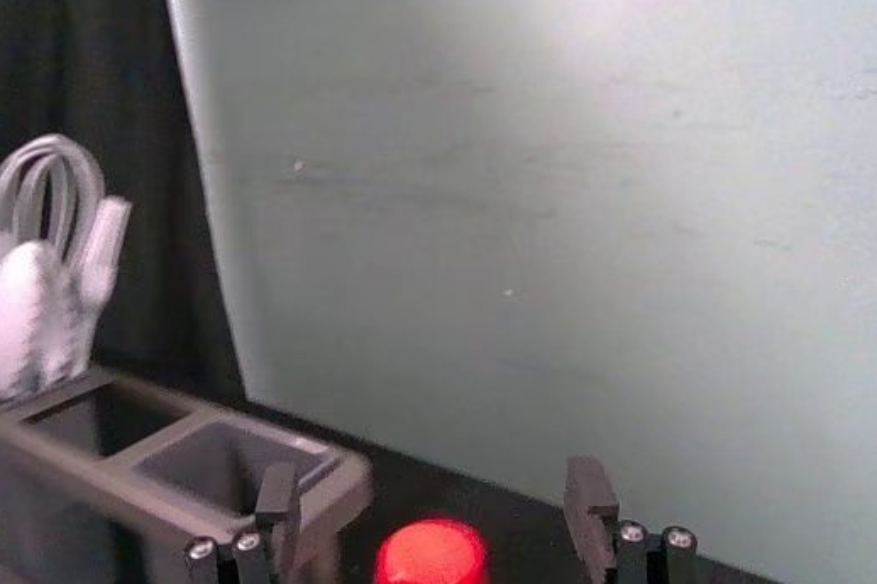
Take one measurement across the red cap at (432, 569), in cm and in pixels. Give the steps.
Physical size ≈ 3.1 cm
Edge pixels: (376, 572), (484, 567)
Size in pixels = sqrt((484 - 376)^2 + (572 - 567)^2) = 108 px
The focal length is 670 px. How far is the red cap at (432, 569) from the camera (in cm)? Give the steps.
Distance = focal length * physical size / size in pixels = 670 * 3.1 / 108 = 19.2 cm
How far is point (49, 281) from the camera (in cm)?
27.6
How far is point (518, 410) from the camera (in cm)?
81.2
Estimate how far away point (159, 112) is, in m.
0.932
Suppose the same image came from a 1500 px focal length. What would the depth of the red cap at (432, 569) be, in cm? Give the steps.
Distance = focal length * physical size / size in pixels = 1500 * 3.1 / 108 = 43.1 cm
